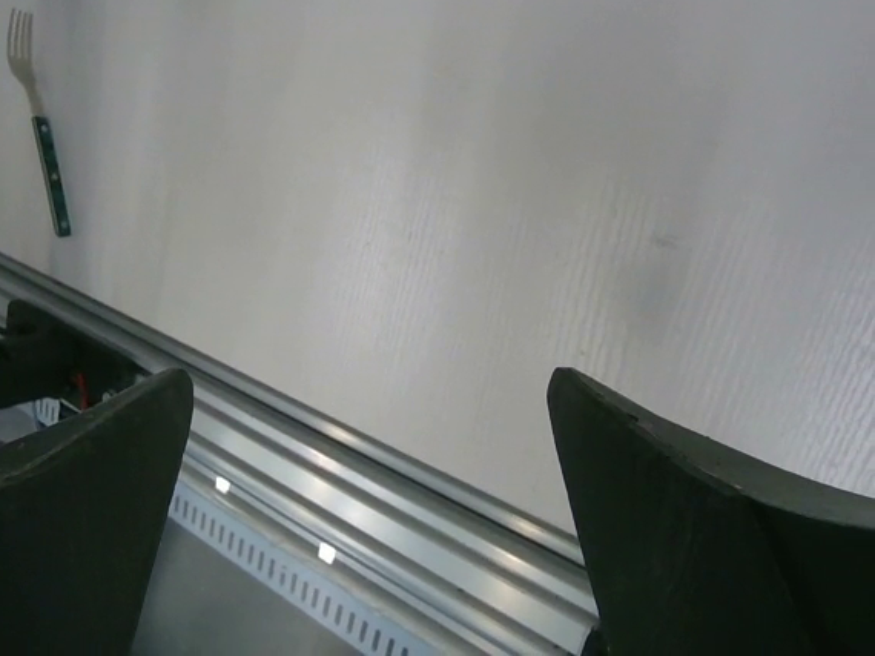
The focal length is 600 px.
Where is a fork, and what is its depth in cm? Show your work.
Location: (20, 22)
Edge pixels: (14, 9), (56, 236)
Apparent span = sqrt((56 - 14)**2 + (236 - 9)**2) = 231 px
True span ~ 22.9 cm
Depth = focal length * true span / apparent span = 600 * 22.9 / 231 = 59.5 cm
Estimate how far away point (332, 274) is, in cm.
40.9
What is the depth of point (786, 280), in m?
0.272
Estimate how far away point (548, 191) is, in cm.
32.4
